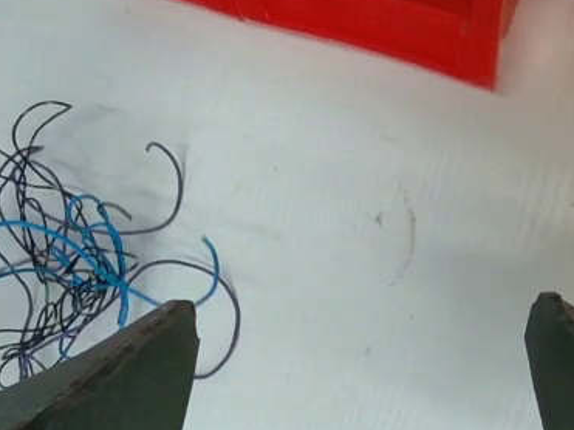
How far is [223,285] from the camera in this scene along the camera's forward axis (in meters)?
0.343

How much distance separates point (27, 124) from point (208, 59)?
0.130m

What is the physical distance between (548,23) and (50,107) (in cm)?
27.9

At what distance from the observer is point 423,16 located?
24.8cm

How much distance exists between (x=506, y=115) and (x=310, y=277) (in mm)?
118

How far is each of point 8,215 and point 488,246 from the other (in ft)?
0.945

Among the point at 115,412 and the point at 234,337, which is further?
the point at 234,337

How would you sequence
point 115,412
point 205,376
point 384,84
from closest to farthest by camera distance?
point 115,412 < point 384,84 < point 205,376

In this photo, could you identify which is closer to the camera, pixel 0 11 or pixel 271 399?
pixel 271 399

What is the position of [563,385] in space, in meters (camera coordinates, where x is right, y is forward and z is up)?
(0.051, 0.118, -0.032)

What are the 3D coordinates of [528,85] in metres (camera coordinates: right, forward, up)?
(0.101, 0.271, 0.055)

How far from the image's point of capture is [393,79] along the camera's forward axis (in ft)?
0.986

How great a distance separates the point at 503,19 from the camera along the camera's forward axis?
23.7 centimetres

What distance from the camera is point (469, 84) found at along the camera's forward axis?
25.7 cm

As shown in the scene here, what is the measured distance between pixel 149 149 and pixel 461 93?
0.171 meters

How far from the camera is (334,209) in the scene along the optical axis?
0.314m

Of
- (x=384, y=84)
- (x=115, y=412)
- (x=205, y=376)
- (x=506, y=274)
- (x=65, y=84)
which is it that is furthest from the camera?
(x=65, y=84)

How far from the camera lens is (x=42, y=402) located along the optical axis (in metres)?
0.091

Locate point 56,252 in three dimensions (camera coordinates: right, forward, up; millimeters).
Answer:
(-132, 399, -21)

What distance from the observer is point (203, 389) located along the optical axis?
0.348 m

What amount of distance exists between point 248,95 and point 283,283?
0.314ft

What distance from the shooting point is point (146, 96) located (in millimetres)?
368

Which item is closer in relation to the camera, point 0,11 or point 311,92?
point 311,92
